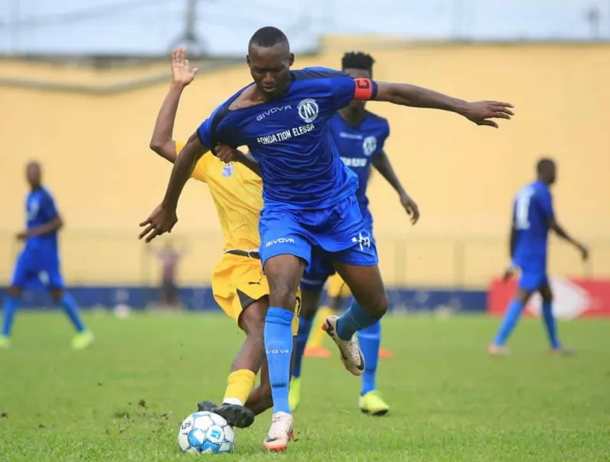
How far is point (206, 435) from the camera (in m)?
12.648
